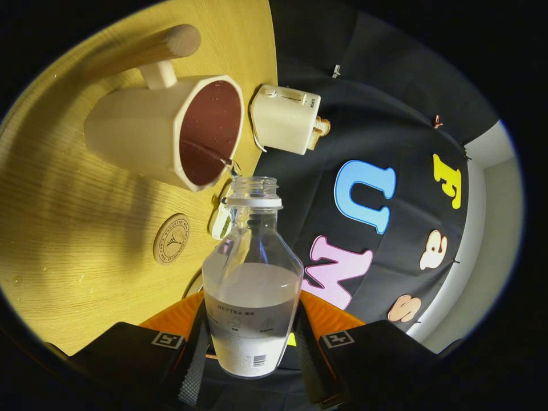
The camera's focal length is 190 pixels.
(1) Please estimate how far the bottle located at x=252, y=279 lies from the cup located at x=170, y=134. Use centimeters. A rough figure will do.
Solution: 8 cm
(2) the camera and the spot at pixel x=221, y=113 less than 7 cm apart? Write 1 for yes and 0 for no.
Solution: 0
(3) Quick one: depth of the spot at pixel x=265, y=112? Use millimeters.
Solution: 384 mm
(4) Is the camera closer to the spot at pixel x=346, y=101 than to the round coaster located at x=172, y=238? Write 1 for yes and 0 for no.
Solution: 0
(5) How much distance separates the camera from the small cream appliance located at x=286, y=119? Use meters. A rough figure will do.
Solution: 0.39 m
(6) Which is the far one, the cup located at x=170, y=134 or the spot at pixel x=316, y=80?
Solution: The spot at pixel x=316, y=80
